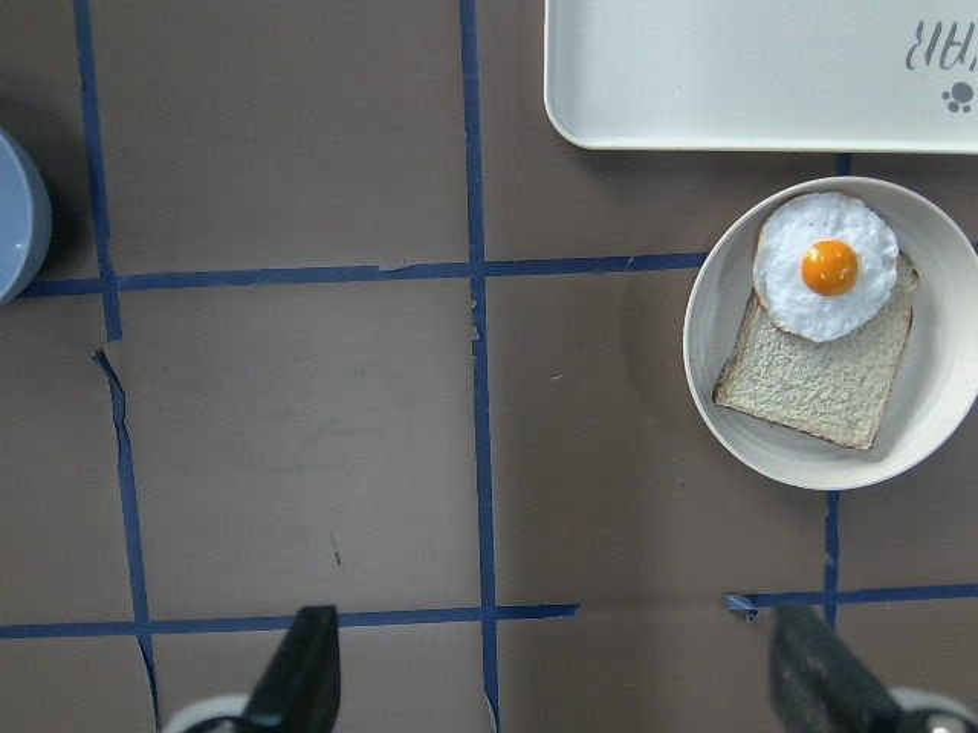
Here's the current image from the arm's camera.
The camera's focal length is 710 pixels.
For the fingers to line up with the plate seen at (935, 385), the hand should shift 279 mm to the right.
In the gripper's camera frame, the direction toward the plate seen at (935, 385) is up.
